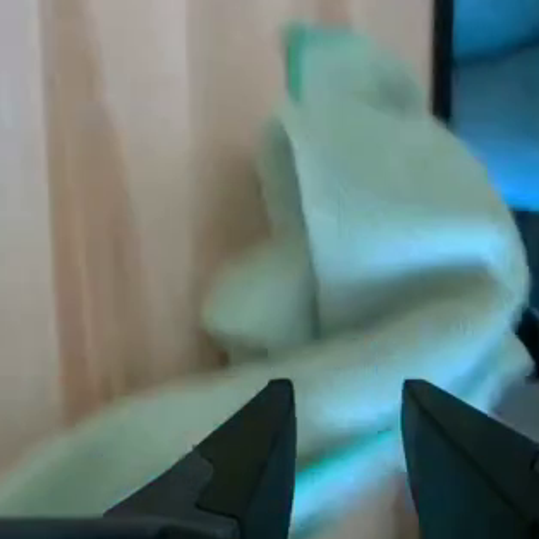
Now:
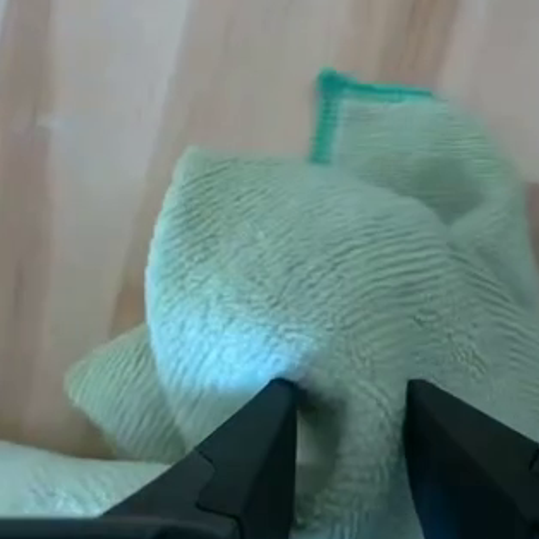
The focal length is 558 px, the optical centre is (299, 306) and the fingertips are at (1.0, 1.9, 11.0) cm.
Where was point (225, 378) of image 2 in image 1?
[402, 256]
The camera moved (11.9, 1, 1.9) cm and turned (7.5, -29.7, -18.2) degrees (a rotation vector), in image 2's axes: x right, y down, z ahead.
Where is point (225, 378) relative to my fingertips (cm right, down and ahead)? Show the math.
Same point in image 1: (402, 256)
Lens distortion: small
Corrected for the turn = (402, 256) rotated by (-7.5, 29.7, 18.2) degrees = (766, 426)
Parallax in x = 766 - 225 = 541 px
Pixels from centre = 766 - 299 = 467 px
Depth = (focal length * move right - pixels from centre * move ahead) / parallax = (558 * 11.9 - 467 * 1.9) / 541 = (6640.2 - 887.3) / 541 = 5752.9 / 541 = 10.6 cm
Right of the camera = (x - centre x) * depth / focal length = (225 - 299) * 10.6 / 558 = -1.4 cm
Down from the camera = (y - centre y) * depth / focal length = (378 - 306) * 10.6 / 558 = 1.4 cm
From the fingertips = (right, down, depth) - fingertips = (-1.4, 1.4, 10.6) - (1.0, 1.9, 11.0) = (-2.4, -0.5, -0.4) cm
Would closing now pinch that exact spot? maybe
